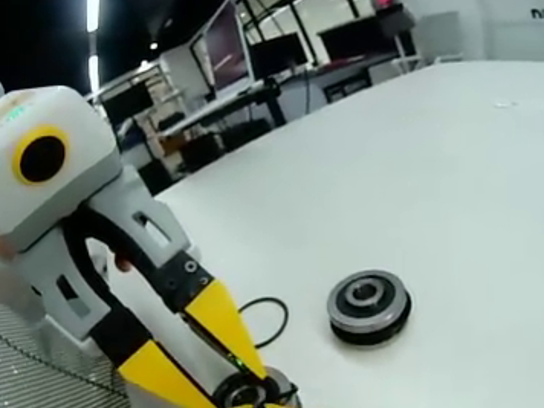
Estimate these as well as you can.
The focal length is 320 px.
<question>point <170, 57> further from lens than point <237, 142>
True or false?</question>
<answer>true</answer>
<question>Which is the far one, point <284, 182> or point <303, 20>?</question>
<answer>That would be point <303, 20>.</answer>
<question>How far does the camera sit from point <141, 92> (meters)? No need to be exact.</question>
<answer>I'd estimate 3.0 metres.</answer>
